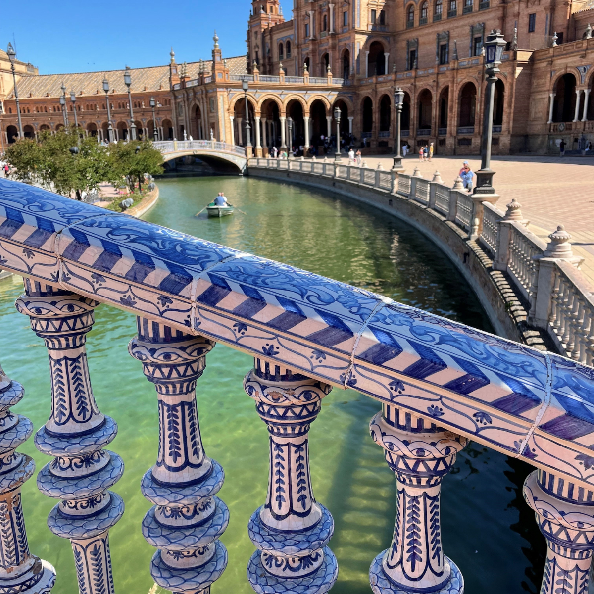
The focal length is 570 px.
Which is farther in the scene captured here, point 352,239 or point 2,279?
point 352,239

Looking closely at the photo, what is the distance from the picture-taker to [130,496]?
556 cm

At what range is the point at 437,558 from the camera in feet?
3.71

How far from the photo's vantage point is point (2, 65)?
74.9m

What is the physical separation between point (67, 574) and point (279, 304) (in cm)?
459

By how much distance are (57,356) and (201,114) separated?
53761 millimetres

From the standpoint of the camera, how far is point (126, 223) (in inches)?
47.5

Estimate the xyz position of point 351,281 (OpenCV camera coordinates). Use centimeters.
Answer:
(122, -35, 1288)

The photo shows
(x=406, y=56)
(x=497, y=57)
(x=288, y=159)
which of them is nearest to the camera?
(x=497, y=57)

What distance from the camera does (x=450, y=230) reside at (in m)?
14.0

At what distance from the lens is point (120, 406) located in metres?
7.40

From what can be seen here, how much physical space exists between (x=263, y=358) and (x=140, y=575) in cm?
431

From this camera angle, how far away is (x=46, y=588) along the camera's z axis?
1.60 meters

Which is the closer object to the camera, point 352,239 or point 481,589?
point 481,589

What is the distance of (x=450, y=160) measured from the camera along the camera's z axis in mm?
36938

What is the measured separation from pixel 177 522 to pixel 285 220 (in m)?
20.1

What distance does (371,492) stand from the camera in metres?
5.54

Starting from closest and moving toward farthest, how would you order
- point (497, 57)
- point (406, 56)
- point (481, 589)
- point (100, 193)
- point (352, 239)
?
point (481, 589)
point (497, 57)
point (352, 239)
point (100, 193)
point (406, 56)

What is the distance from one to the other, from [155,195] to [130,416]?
71.9 ft

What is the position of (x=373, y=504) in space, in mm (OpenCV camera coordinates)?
(716, 1932, 5340)

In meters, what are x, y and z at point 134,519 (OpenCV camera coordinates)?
(-1.49, 2.05, 5.28)

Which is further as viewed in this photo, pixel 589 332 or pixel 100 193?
pixel 100 193

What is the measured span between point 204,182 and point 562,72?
23.6 metres
